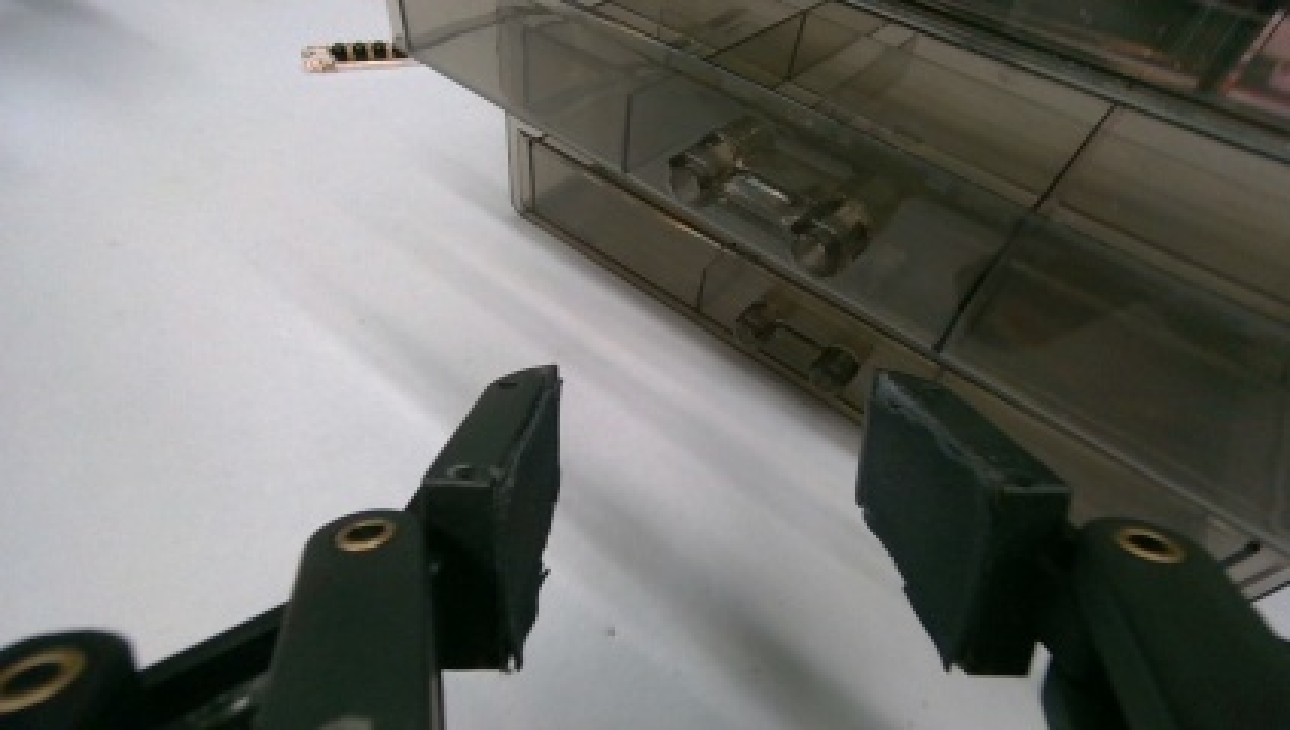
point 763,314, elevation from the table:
19 millimeters
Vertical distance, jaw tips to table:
63 millimeters
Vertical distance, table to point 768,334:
16 millimeters
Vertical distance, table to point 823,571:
0 millimeters
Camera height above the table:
153 millimeters
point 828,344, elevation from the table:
21 millimeters
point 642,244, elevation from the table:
18 millimeters
